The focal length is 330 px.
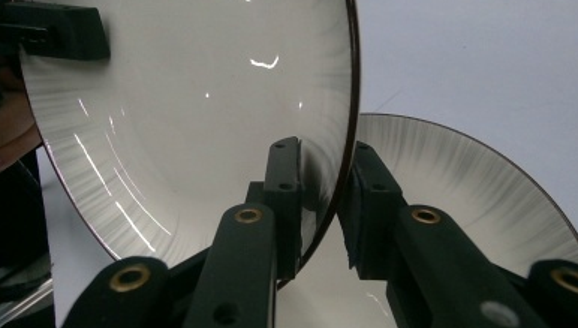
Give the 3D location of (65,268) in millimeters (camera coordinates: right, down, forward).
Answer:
(-159, 74, 233)

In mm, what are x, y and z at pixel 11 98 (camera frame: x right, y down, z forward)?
(-167, -40, 196)

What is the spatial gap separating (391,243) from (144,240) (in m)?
0.134

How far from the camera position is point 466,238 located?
0.061 m

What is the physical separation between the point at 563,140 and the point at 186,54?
0.686ft

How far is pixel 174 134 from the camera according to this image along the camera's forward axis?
15.9 cm

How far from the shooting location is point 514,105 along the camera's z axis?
0.211 metres

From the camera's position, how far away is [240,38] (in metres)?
0.133

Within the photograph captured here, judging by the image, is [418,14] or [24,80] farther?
[418,14]

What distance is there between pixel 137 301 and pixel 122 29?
0.151 meters

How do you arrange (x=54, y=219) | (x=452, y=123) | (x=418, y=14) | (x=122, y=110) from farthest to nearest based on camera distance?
(x=418, y=14) → (x=54, y=219) → (x=452, y=123) → (x=122, y=110)

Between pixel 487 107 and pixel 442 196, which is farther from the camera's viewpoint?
pixel 487 107

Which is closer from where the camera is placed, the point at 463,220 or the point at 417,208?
the point at 417,208

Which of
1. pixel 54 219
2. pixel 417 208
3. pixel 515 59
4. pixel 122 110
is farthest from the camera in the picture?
pixel 54 219

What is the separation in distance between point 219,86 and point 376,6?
0.318 m

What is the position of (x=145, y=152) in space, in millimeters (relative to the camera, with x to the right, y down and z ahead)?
(-74, -6, 168)

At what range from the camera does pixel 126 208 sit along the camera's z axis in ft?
0.560

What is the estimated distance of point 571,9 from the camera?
0.876ft

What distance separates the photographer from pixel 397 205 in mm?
73

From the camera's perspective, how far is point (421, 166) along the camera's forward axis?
0.168m

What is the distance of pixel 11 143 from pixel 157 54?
0.427 feet

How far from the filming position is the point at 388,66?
0.287m

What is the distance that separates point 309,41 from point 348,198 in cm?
5.8
